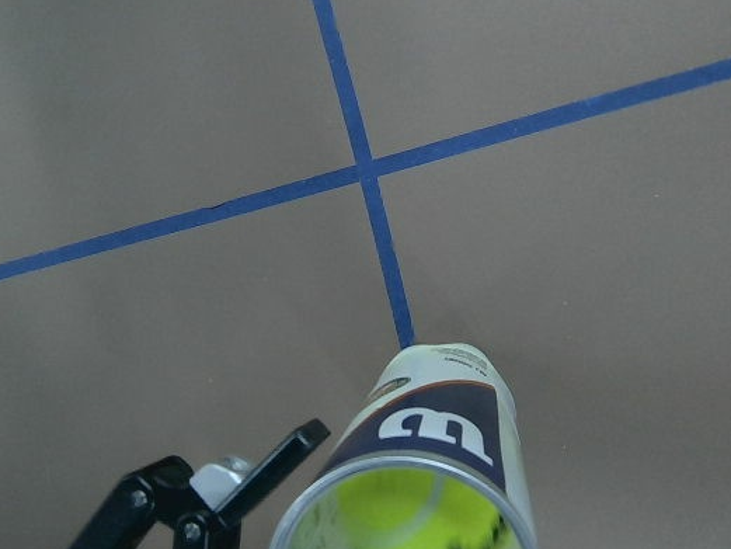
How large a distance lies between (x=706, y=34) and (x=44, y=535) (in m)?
0.50

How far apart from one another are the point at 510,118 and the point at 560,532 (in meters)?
0.23

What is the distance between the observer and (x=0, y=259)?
41.8 cm

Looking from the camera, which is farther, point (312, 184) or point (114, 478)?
point (114, 478)

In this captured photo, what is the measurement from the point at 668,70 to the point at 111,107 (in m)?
0.32

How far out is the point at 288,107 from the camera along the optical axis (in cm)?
37.7

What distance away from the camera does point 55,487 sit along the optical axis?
0.42 m

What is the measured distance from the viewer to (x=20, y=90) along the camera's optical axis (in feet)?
1.33

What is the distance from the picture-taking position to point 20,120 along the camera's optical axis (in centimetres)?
40.7

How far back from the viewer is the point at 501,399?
265mm

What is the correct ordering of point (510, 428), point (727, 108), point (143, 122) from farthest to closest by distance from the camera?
1. point (143, 122)
2. point (727, 108)
3. point (510, 428)

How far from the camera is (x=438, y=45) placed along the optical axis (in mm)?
359

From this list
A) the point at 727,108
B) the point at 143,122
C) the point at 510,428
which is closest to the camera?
the point at 510,428

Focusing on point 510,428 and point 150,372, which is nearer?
point 510,428

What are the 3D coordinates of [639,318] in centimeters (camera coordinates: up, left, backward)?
(-2.3, -14.6, -35.3)

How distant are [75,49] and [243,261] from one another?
0.17 metres

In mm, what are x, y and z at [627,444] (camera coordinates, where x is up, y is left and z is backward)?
(-93, -143, -359)

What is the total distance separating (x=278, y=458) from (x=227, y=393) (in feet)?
0.47

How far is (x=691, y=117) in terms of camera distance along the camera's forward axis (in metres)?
0.34

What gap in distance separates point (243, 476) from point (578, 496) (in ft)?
0.67

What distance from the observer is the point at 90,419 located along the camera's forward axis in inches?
16.39

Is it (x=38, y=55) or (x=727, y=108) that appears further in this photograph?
(x=38, y=55)

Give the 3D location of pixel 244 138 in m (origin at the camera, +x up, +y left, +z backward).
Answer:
(0.081, 0.072, -0.383)
